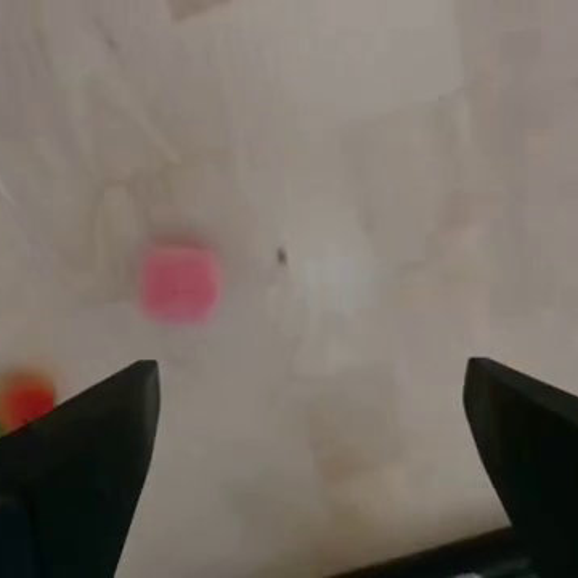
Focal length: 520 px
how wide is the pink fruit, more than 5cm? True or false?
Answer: False.
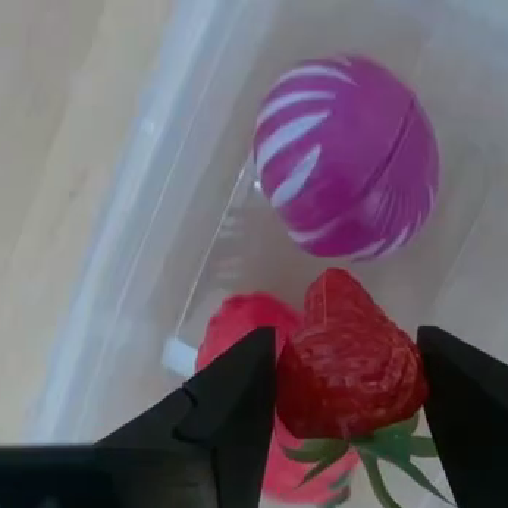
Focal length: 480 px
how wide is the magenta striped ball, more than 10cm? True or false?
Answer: False.
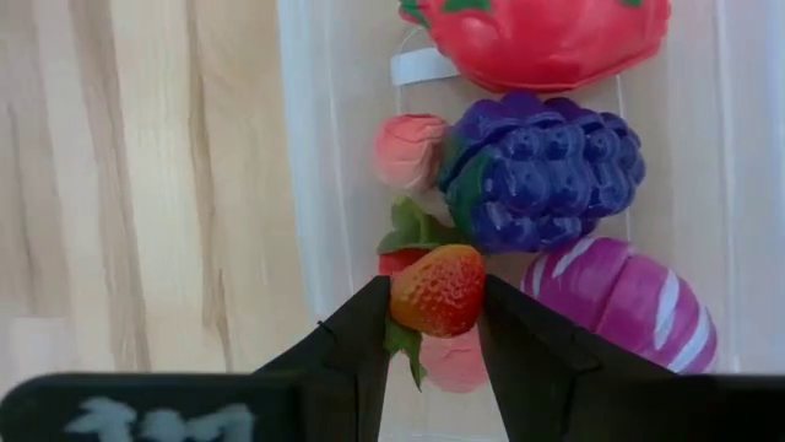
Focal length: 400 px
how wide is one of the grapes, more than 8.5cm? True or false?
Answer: False.
